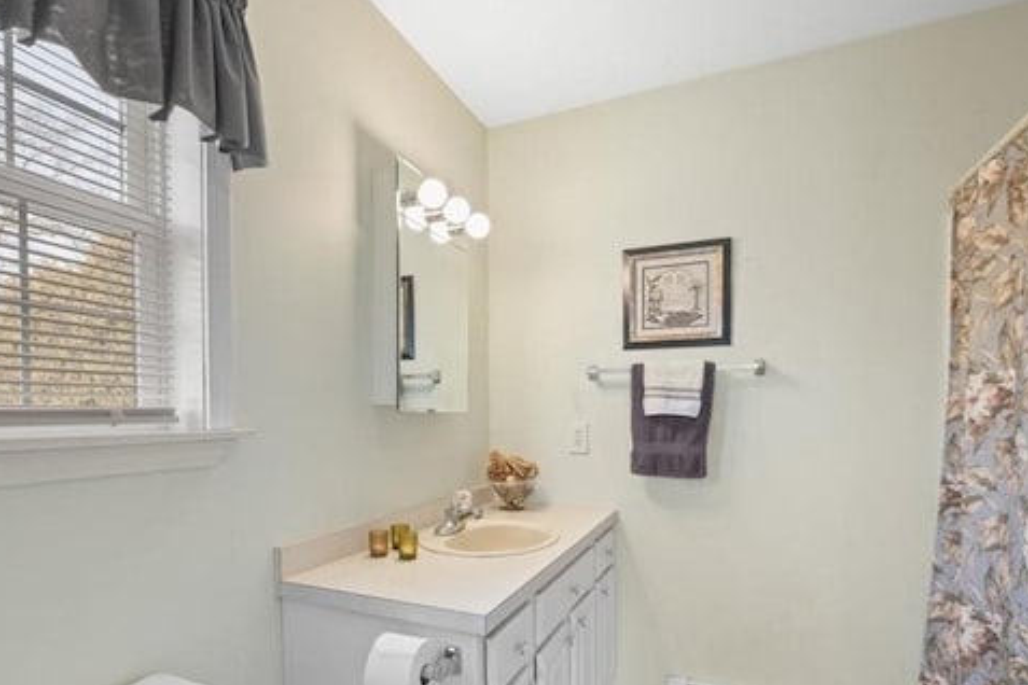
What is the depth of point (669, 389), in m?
2.016
